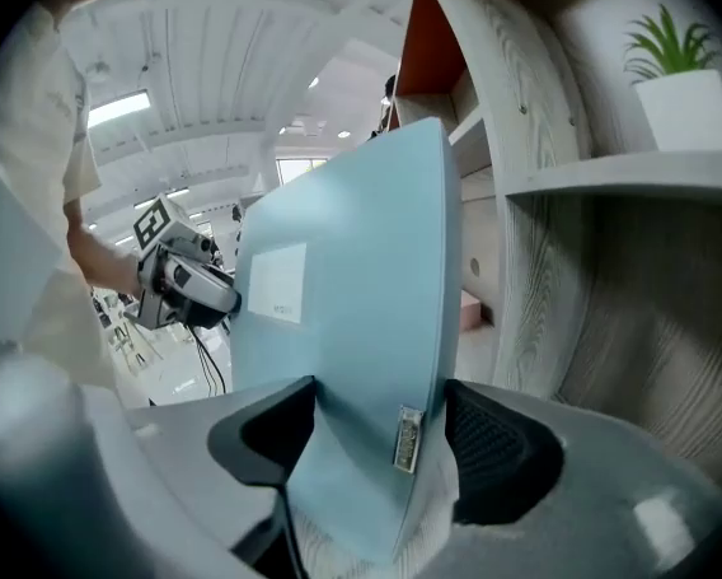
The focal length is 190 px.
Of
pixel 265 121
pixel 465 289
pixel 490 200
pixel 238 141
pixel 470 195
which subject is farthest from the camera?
pixel 238 141

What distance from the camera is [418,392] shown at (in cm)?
6.6

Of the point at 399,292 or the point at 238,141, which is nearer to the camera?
the point at 399,292

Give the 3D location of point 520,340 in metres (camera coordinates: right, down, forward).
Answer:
(0.158, 0.052, 0.152)

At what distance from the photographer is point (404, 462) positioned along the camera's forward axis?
0.215 ft

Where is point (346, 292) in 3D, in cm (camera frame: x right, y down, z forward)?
(-0.7, 0.1, 9.0)

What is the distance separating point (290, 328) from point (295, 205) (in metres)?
0.077

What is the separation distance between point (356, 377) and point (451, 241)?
73 millimetres

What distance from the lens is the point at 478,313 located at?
38.5 cm

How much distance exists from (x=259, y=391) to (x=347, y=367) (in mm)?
39

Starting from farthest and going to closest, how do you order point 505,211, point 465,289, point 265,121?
point 265,121, point 465,289, point 505,211

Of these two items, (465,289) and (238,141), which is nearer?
(465,289)

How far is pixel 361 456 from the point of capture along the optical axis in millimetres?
80

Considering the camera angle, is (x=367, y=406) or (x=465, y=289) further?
(x=465, y=289)

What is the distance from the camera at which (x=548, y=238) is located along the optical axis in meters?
0.118

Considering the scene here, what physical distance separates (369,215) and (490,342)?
0.381 meters

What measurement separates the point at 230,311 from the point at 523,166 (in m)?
0.292

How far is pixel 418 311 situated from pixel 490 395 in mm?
43

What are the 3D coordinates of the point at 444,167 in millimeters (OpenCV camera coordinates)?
(34, -51, 67)

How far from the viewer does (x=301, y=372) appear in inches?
4.11

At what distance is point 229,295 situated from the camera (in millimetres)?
173

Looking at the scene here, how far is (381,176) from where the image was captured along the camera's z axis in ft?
0.272

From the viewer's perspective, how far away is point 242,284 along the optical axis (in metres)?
0.166
